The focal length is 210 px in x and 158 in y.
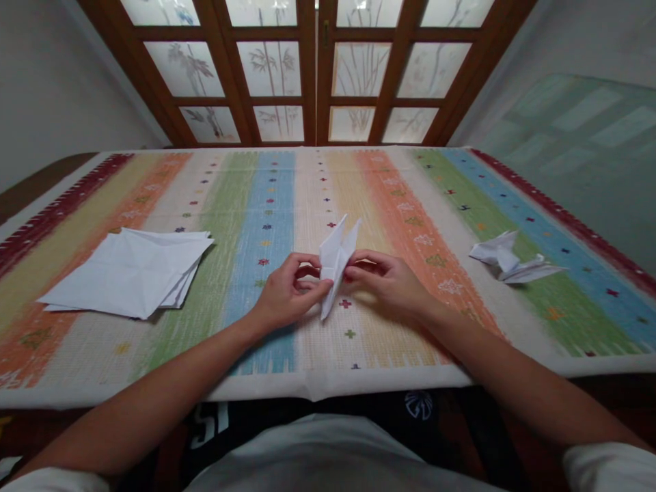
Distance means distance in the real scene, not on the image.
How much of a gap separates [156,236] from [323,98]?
2028 millimetres

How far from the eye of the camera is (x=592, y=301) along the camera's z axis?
1.343 ft

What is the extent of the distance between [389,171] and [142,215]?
2.284 ft

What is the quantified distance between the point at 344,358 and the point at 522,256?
44.4cm

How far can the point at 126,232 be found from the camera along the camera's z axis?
426 mm

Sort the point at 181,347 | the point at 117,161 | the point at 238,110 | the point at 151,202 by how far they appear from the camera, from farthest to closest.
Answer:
1. the point at 238,110
2. the point at 117,161
3. the point at 151,202
4. the point at 181,347

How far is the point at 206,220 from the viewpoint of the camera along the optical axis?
0.485 metres

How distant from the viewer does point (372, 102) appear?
1762 millimetres

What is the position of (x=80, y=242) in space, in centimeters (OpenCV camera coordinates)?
(-52.8, -1.1, 42.0)

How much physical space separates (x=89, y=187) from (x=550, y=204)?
1266 mm

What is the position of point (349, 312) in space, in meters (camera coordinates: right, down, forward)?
(0.034, 0.147, 0.356)

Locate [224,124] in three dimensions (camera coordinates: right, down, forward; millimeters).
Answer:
(-901, -1396, 1799)

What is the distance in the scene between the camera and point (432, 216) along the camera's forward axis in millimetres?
534

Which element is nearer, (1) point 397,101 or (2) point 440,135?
(1) point 397,101

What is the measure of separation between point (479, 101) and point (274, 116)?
1.588 m

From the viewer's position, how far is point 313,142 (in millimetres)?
2088

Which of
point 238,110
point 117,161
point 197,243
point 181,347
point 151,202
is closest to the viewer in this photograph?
point 181,347

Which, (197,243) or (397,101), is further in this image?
(397,101)

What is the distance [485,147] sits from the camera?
1.889m

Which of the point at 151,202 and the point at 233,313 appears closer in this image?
the point at 233,313

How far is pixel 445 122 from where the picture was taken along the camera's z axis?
6.254 feet

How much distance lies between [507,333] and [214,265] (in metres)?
0.526

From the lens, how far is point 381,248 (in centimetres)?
44.8
